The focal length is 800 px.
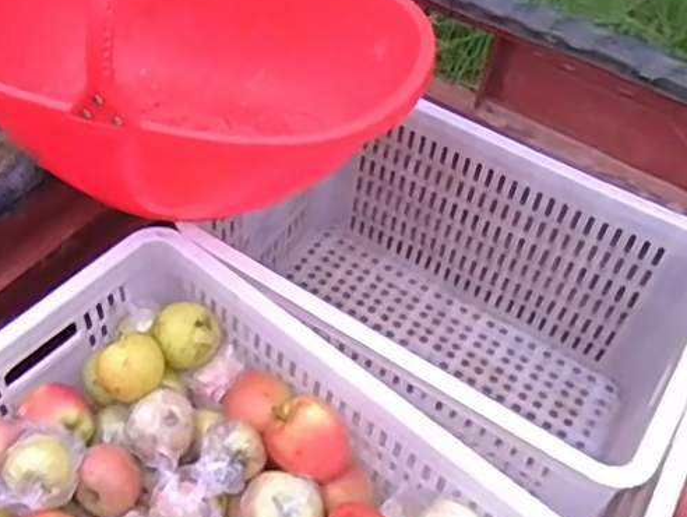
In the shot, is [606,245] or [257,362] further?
[606,245]

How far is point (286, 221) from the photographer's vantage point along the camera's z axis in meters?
1.105

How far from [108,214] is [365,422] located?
44.8 cm

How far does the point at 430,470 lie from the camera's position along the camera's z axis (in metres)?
0.761

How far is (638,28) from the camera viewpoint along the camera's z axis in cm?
221.9

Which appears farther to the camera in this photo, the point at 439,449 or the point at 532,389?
the point at 532,389

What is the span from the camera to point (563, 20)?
2.909ft

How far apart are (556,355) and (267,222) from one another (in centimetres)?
43.3

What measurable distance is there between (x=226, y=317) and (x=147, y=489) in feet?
0.609

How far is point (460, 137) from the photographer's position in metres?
1.017

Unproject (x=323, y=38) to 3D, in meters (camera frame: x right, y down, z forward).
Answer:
(-0.023, -0.252, 0.909)

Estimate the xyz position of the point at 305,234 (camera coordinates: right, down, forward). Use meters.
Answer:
(-0.057, -0.036, 1.174)

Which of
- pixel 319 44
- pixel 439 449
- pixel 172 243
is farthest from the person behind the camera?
pixel 319 44

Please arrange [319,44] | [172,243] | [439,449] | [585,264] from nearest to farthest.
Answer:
[439,449]
[172,243]
[319,44]
[585,264]

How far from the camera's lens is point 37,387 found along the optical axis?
0.821 m

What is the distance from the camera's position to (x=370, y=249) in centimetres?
121.5

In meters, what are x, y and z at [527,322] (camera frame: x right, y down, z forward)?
(0.250, 0.086, 1.158)

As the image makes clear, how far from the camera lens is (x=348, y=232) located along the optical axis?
3.954ft

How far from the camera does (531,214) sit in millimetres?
1047

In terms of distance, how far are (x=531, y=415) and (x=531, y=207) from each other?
0.874 ft

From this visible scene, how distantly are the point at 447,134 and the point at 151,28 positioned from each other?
391mm

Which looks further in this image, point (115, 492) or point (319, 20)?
point (319, 20)

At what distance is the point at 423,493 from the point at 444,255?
18.41 inches
